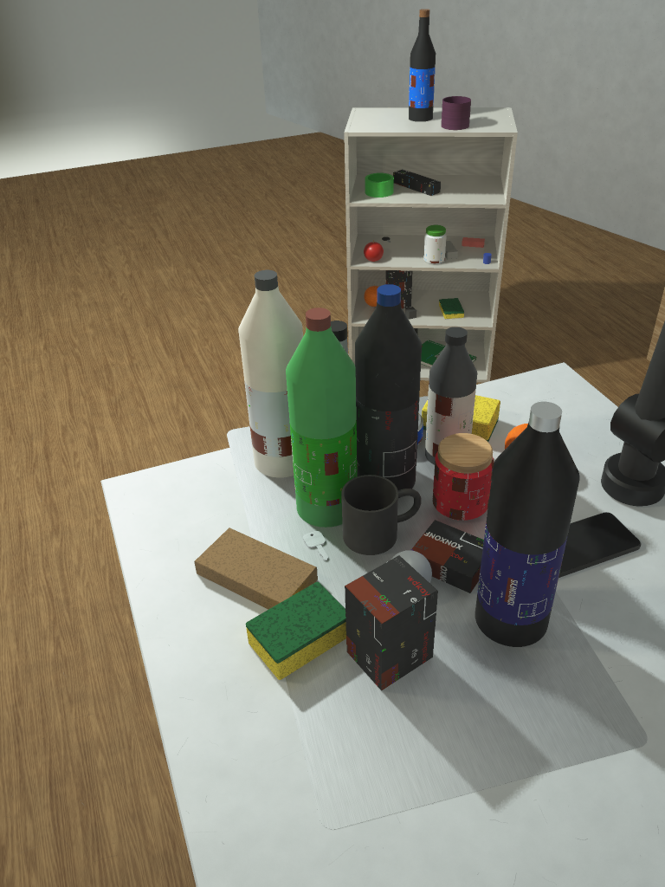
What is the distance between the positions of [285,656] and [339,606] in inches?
3.65

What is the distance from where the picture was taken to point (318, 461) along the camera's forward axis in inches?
39.86

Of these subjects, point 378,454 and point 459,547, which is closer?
point 459,547

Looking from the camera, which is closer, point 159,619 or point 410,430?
point 159,619

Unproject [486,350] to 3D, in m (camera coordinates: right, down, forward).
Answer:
(0.575, -0.348, 2.903)

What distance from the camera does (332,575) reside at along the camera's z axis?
1013 mm

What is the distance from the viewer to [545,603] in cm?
87.8

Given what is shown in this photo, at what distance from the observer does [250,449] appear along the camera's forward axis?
4.036 feet

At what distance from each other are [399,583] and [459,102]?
1945 mm

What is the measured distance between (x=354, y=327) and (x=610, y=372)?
0.956 m

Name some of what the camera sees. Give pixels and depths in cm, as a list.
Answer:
- mug (376, 524): 100.6 cm
- jar (462, 476): 103.4 cm

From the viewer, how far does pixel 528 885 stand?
707mm

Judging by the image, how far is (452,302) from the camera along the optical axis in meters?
2.789

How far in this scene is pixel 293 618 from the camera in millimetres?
912

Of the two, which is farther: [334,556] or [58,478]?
[58,478]

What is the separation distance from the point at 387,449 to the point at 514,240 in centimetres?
303.3

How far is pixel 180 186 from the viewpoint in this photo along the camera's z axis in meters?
4.564

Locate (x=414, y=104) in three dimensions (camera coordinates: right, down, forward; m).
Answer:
(0.251, -1.041, 2.382)
